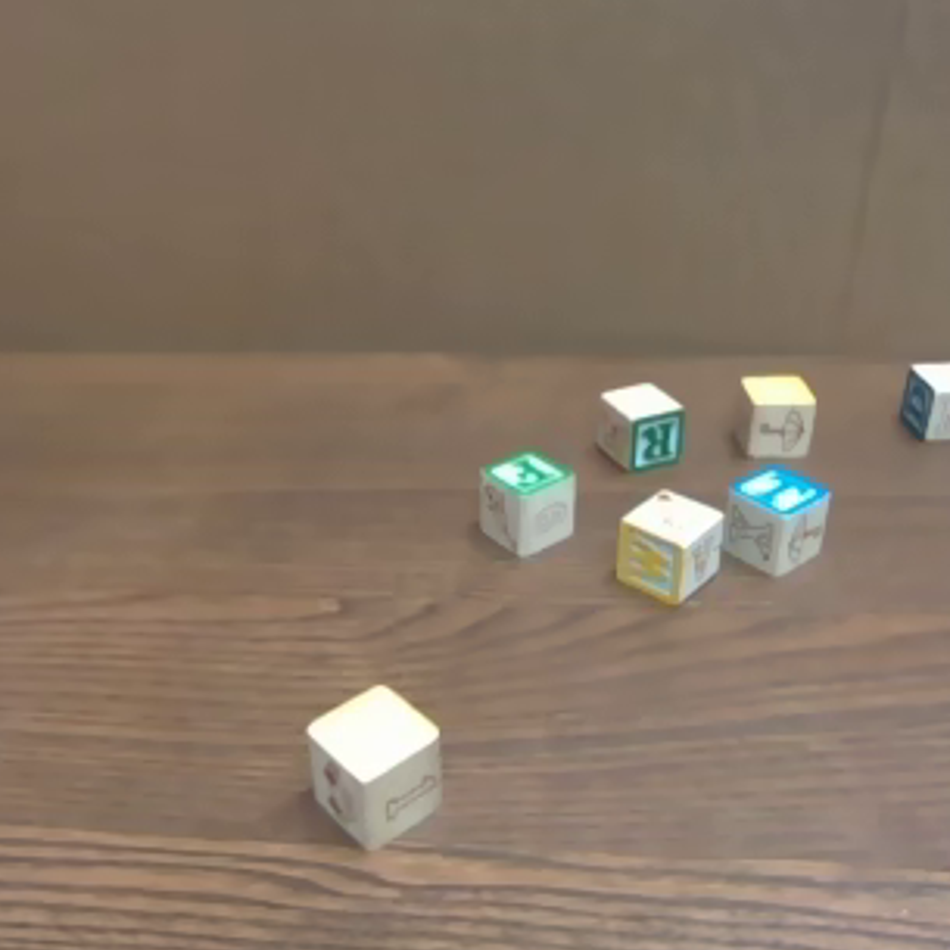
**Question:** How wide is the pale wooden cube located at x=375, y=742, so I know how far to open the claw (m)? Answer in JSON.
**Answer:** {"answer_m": 0.042}

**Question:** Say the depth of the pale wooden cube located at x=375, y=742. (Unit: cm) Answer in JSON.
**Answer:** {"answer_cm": 29.7}

